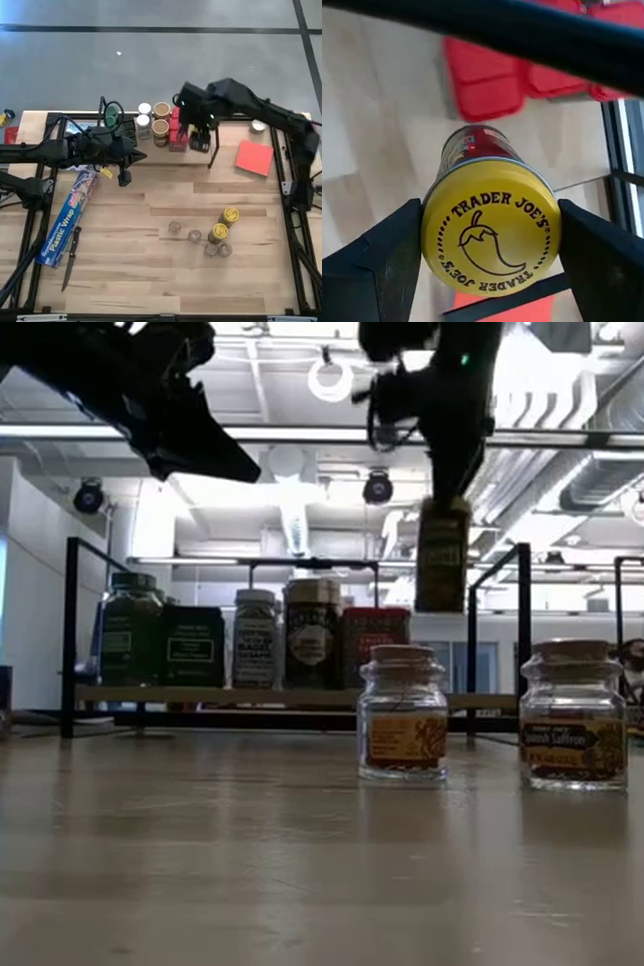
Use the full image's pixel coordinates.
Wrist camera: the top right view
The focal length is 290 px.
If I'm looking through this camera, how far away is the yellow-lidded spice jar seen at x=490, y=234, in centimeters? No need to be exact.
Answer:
I'd estimate 9 cm.
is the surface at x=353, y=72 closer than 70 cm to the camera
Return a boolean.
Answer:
True
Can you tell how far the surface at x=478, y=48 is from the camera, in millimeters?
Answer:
It's roughly 187 mm from the lens.
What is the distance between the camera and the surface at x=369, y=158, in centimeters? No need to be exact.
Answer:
That's 30 cm.
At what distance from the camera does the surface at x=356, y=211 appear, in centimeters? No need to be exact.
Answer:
It's 31 cm away.
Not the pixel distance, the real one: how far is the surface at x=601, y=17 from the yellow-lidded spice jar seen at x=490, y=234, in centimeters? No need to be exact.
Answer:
Looks like 18 cm.
